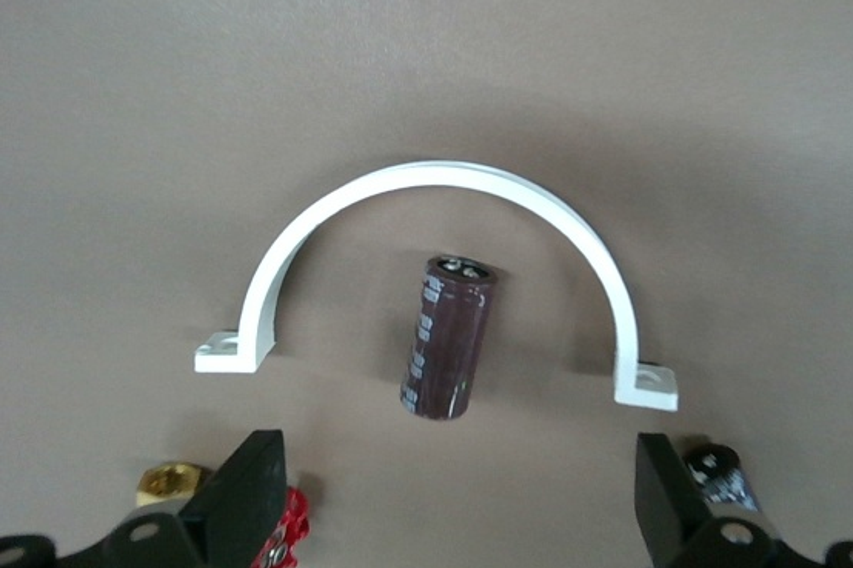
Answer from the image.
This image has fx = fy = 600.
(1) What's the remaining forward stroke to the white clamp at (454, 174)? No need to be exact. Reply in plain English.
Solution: For the fingertips to be even with the white clamp at (454, 174), the arm must advance 7 cm.
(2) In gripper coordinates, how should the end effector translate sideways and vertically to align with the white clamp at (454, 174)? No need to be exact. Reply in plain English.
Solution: To center the white clamp at (454, 174) on the tool axis, the gripper moves 1 cm to the left and 8 cm up.
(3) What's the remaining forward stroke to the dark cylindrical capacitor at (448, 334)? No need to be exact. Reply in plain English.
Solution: For the fingertips to be even with the dark cylindrical capacitor at (448, 334), the arm must advance 7 cm.
